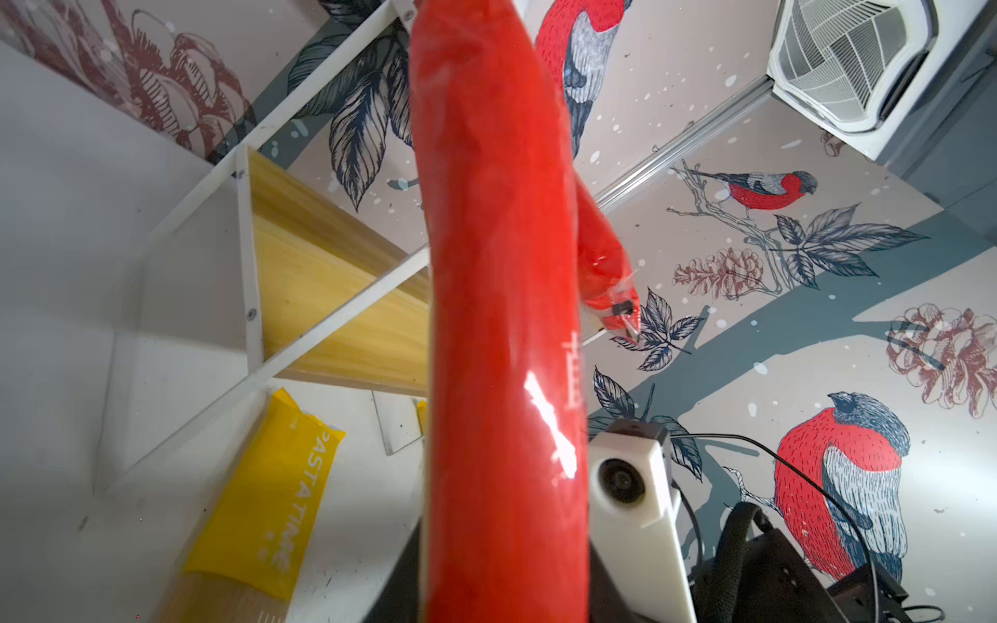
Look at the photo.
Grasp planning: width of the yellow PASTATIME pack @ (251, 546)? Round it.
Roughly 0.08 metres
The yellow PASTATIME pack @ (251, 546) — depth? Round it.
Roughly 0.27 metres
